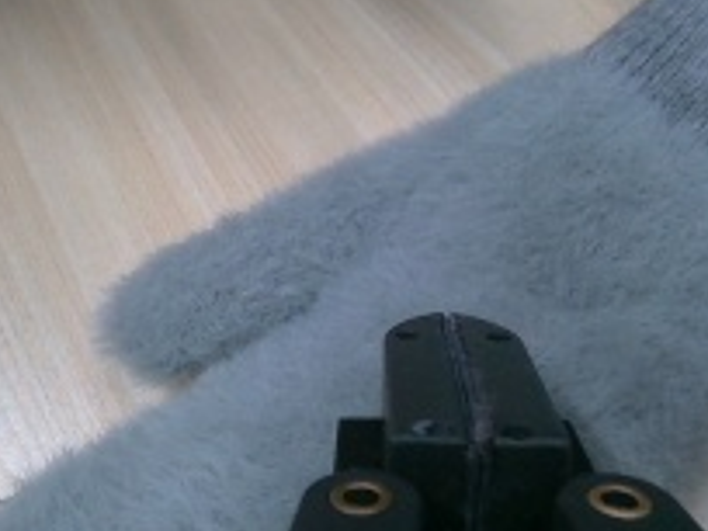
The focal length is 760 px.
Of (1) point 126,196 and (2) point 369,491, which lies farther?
(1) point 126,196

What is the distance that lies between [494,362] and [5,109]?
0.18 meters

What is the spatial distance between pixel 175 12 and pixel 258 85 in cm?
4.2

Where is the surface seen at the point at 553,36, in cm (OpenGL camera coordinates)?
(5.4, 6.1, -20.6)

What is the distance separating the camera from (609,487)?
2.57 inches

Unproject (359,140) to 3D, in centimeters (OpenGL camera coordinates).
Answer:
(0.1, 3.1, -19.3)

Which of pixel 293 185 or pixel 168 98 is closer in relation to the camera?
pixel 293 185

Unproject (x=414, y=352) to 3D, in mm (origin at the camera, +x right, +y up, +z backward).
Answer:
(7, -10, -87)

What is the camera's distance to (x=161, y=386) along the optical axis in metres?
0.16

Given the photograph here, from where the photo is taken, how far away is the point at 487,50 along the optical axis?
205mm

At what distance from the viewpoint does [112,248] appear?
0.18 meters

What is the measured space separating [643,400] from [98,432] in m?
0.11

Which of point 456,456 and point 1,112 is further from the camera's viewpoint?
point 1,112

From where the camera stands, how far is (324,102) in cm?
20.1

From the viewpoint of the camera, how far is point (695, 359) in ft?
0.33

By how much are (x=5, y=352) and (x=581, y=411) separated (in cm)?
13.2

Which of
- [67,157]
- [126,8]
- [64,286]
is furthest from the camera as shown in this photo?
[126,8]

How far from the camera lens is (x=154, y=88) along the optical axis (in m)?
0.21

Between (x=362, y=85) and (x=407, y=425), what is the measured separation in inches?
5.75

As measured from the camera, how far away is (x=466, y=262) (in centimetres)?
11.7

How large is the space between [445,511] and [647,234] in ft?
0.20

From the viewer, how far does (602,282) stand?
0.357 feet

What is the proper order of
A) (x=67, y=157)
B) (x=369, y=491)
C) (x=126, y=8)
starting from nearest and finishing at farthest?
(x=369, y=491)
(x=67, y=157)
(x=126, y=8)
